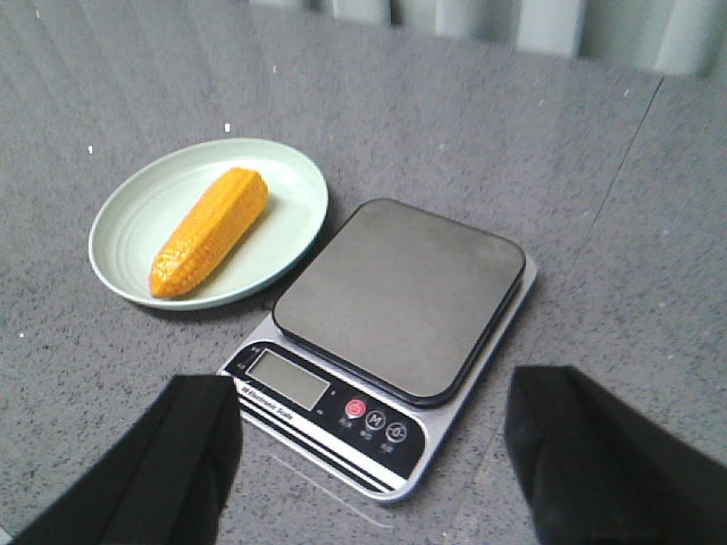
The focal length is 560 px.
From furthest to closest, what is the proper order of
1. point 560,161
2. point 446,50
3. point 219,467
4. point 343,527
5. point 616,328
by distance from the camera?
point 446,50 → point 560,161 → point 616,328 → point 343,527 → point 219,467

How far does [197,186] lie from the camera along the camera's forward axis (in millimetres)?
528

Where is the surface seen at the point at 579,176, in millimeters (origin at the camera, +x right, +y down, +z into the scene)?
(196, -74, 502)

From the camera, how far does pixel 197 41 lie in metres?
0.74

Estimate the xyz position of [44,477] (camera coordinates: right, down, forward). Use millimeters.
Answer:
(-197, 136, 352)

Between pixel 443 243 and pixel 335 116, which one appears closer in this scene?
pixel 443 243

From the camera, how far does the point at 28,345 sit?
0.42 metres

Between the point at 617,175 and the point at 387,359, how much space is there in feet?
0.95

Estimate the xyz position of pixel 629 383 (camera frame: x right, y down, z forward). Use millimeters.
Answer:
(173, 79, 361)

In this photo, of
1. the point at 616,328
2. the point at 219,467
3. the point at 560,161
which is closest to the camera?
the point at 219,467

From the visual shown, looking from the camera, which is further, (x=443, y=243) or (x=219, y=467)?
(x=443, y=243)

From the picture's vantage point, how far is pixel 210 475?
0.09 m

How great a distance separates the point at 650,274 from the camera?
42.0cm

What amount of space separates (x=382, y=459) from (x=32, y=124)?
561mm

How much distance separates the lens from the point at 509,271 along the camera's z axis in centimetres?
38.6

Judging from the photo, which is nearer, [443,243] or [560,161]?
[443,243]

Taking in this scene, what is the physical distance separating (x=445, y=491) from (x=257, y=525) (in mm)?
110

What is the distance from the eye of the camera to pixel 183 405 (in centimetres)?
9.2

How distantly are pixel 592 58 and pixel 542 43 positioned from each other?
5.9cm

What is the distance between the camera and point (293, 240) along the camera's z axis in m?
0.47

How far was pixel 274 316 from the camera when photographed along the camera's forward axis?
382mm

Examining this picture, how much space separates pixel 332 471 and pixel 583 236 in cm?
27.2

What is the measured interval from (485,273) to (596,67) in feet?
1.19
